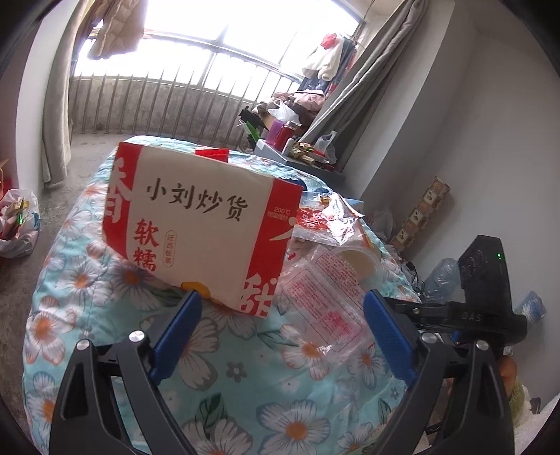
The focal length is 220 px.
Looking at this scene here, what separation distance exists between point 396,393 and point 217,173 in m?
0.319

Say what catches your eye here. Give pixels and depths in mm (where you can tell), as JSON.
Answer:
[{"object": "clear plastic wrapper", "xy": [322, 300]}, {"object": "floral blanket", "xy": [104, 315], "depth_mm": 132}, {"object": "cluttered grey cabinet", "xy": [296, 164]}]

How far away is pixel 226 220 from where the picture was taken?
17.1 cm

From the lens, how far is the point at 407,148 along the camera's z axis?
135.2 centimetres

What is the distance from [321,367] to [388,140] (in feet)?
5.071

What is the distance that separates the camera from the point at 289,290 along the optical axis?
237mm

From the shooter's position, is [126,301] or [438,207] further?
[438,207]

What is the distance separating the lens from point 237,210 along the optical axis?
0.560 ft

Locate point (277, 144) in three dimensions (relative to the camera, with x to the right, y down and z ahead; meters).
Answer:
(-0.014, -0.563, 1.236)

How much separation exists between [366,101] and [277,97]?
2.551ft

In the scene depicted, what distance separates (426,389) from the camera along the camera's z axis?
0.040 m

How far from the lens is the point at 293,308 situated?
23.7cm

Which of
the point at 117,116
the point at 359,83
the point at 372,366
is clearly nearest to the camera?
the point at 372,366

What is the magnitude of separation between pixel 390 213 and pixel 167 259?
181.5 cm

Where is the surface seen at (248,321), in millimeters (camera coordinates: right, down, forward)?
(-31, 85, 200)

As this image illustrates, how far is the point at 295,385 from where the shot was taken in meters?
0.161

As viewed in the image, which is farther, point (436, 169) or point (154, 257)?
point (436, 169)

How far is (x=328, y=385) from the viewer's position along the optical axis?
0.562ft
